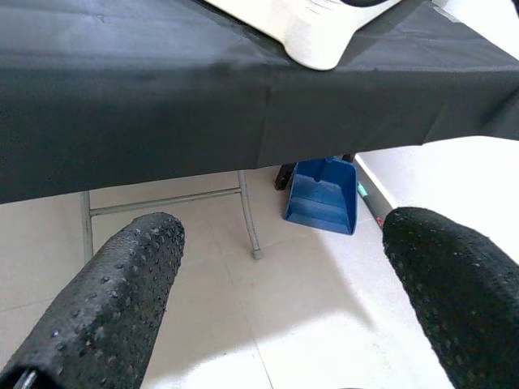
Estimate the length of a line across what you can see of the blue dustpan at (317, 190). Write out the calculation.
True span ~ 21.1 cm
Opposite edges: (290, 186), (357, 198)
Span in pixels = sqrt((357 - 290)**2 + (198 - 186)**2) = 68 px
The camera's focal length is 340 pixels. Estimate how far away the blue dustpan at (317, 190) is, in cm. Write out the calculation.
Depth = focal length * true span / span in pixels = 340 * 21.1 / 68 = 105.5 cm
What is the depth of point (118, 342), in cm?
6.1
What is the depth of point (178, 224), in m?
0.10
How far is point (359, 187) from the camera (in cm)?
113.0
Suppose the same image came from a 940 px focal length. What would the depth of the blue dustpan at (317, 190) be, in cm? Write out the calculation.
Depth = focal length * true span / span in pixels = 940 * 21.1 / 68 = 291.7 cm
